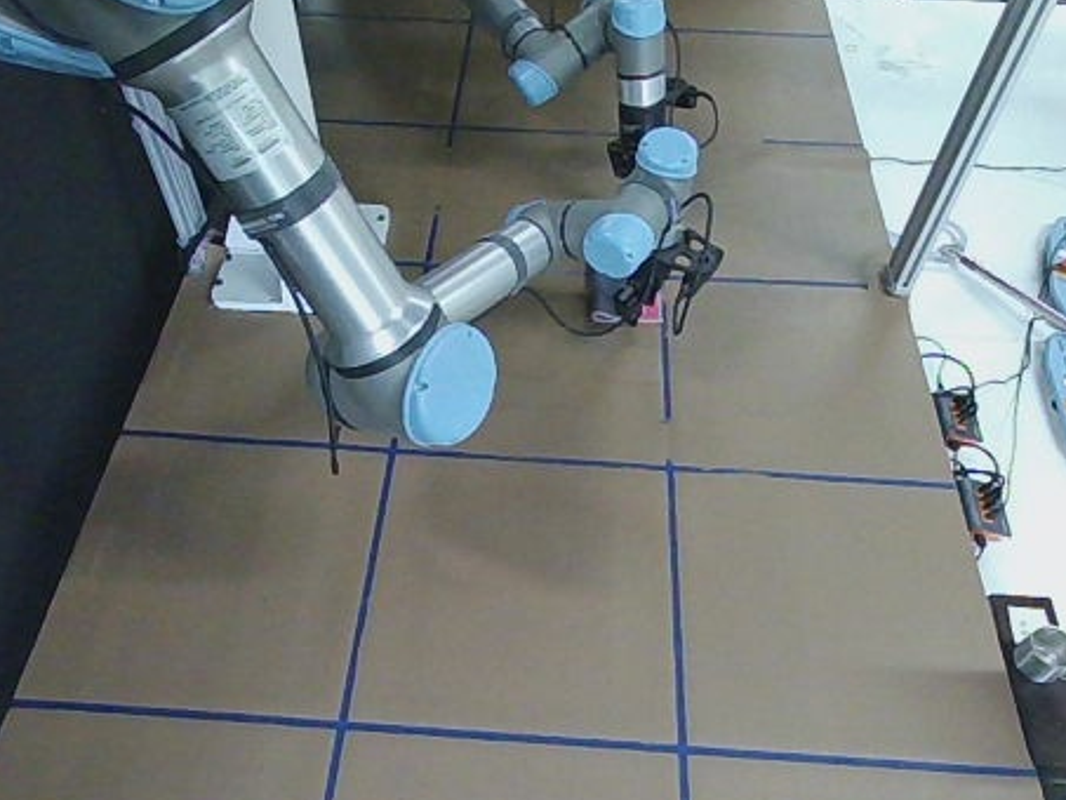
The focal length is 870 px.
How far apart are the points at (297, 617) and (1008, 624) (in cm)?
91.0
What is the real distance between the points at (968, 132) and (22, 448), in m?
1.364
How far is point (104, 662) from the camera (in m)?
1.063
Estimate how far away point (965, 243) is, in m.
1.645
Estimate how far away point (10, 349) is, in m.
1.118
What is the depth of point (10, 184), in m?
1.074
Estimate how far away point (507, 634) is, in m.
1.087
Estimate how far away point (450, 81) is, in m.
1.791
